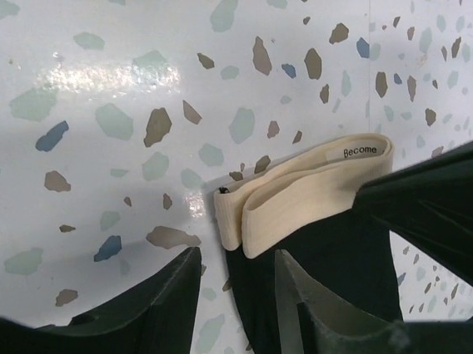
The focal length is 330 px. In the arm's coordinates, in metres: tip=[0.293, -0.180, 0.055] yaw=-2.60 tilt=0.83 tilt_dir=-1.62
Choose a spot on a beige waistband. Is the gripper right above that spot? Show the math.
Beige waistband: pixel (261, 208)
Going straight down, the gripper lands at: (198, 232)
Error right in the picture ≈ 0.028 m
Error up in the picture ≈ 0.015 m
Picture right, in the arm's axes = (cos(yaw), sin(yaw)) = (cos(-2.60), sin(-2.60)) = (-0.857, -0.516)
Picture up, in the arm's axes = (-sin(yaw), cos(yaw)) = (0.516, -0.857)
Move = error right * picture right + error up * picture up = 0.028 * (-0.857, -0.516) + 0.015 * (0.516, -0.857) = (-0.016, -0.027) m
Goal = tip + move = (0.293, -0.180) + (-0.016, -0.027) = (0.277, -0.207) m
Distance to move = sqrt((-0.016)^2 + (-0.027)^2) = 0.031 m
Lined up (within 0.02 m)? 0.031 >= 0.02, so no
